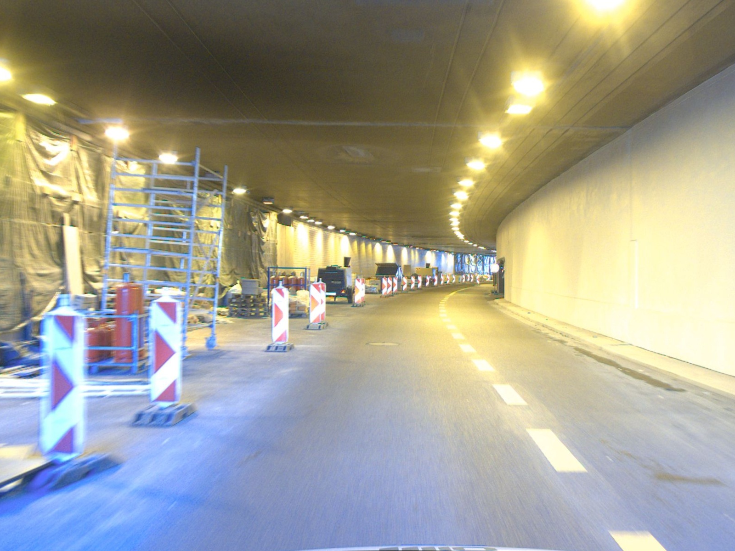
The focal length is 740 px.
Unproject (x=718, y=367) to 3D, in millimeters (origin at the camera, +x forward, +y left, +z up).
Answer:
(11142, -5365, -1337)

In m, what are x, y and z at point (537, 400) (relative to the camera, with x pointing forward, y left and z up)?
(9.03, -2.08, -1.46)

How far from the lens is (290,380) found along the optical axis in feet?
34.8

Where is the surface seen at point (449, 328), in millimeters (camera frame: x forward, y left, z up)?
(20156, -2233, -1397)

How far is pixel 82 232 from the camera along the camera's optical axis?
53.8 ft

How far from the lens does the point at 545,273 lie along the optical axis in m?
25.8

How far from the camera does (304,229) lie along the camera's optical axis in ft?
145

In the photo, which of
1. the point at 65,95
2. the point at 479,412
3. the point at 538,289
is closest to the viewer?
the point at 479,412

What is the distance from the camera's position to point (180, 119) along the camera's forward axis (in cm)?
1550

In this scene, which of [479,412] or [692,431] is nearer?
[692,431]

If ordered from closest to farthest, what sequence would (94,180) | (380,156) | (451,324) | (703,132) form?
(703,132) → (94,180) → (380,156) → (451,324)

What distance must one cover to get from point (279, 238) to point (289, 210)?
189 centimetres

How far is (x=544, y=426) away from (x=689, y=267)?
622 cm

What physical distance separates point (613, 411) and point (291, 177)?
17792mm

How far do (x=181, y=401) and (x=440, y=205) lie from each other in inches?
1042

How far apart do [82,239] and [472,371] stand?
370 inches

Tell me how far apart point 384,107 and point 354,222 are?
32.8 metres

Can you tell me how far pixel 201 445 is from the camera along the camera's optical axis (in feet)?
21.6

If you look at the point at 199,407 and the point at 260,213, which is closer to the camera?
the point at 199,407

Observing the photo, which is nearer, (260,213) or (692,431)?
(692,431)

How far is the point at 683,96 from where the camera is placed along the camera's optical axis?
1237 centimetres

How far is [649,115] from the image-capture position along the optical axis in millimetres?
13970

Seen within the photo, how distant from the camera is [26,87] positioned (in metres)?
13.0
